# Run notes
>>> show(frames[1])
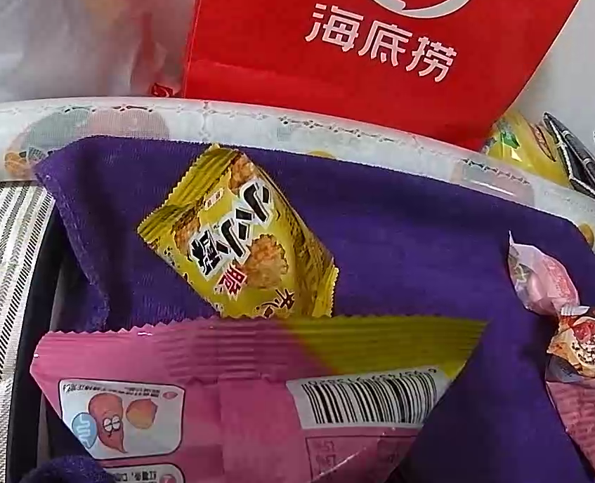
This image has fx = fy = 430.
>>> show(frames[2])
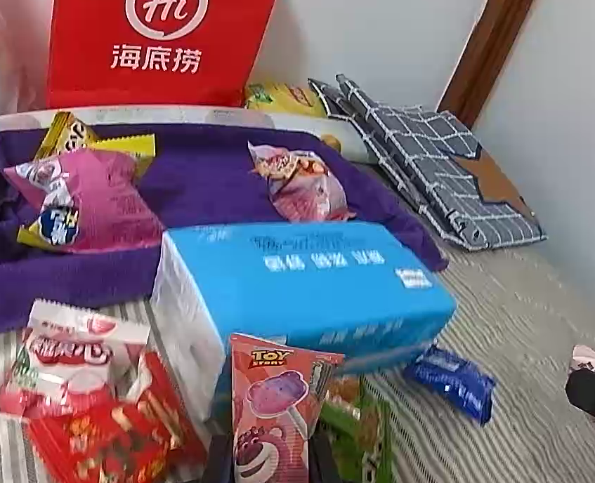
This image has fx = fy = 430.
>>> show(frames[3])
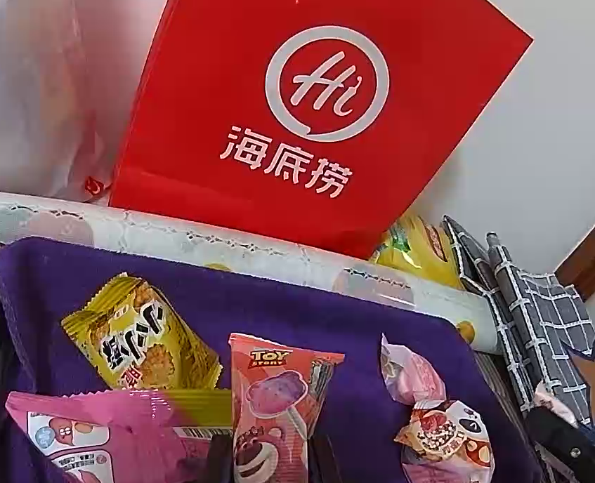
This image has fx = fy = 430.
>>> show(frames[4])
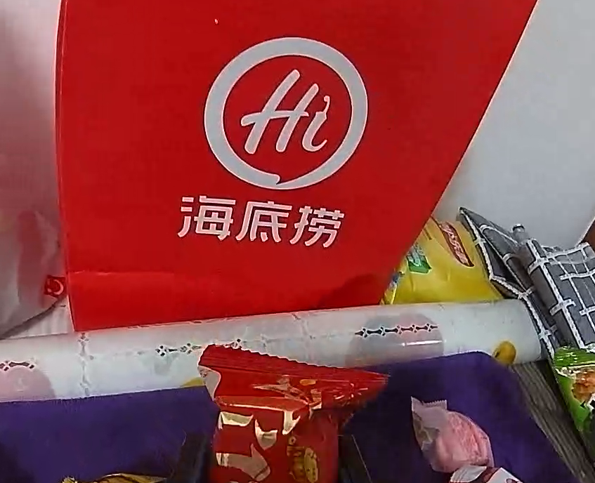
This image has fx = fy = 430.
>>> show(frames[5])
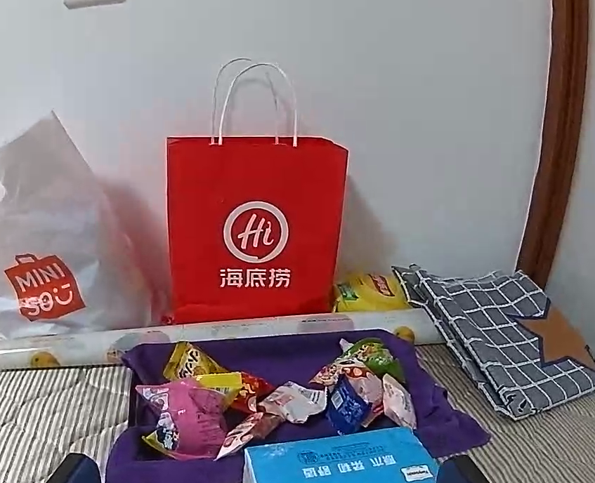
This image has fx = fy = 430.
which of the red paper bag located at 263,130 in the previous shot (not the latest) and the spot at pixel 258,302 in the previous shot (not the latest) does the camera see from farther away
The spot at pixel 258,302 in the previous shot (not the latest)
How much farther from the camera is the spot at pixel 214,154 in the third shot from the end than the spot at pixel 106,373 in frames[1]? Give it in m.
0.22 meters
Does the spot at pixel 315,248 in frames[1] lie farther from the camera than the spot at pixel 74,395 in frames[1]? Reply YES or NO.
YES
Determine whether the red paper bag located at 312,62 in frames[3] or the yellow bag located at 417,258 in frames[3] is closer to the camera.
The red paper bag
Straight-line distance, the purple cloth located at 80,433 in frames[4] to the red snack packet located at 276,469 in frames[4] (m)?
Approx. 0.13 meters
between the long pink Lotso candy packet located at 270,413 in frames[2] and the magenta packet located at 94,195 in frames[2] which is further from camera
The magenta packet
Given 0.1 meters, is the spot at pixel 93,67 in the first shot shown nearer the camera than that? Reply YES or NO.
NO
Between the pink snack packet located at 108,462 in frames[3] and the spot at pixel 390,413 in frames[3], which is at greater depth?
The spot at pixel 390,413 in frames[3]
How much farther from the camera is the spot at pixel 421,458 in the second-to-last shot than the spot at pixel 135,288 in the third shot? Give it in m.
0.06 meters
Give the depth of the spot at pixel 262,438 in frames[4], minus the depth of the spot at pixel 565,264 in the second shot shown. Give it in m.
-0.53 meters
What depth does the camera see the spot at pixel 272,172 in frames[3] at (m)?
Approx. 0.31 meters
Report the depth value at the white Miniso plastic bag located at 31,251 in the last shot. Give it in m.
Approx. 0.45 meters
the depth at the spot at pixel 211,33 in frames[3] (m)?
Approx. 0.24 meters
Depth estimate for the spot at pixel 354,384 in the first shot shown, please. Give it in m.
Approx. 0.08 meters
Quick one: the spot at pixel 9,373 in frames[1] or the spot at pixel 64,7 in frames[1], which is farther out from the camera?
The spot at pixel 64,7 in frames[1]
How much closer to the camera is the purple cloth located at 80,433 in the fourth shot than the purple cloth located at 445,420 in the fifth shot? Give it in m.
0.23 meters
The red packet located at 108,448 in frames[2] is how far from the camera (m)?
Approx. 0.14 meters
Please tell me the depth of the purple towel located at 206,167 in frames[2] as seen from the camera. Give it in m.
Approx. 0.41 meters
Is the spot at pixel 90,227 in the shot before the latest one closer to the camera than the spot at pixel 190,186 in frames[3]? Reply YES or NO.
YES
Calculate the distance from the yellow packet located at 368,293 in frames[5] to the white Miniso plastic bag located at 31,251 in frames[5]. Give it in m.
Approx. 0.49 meters
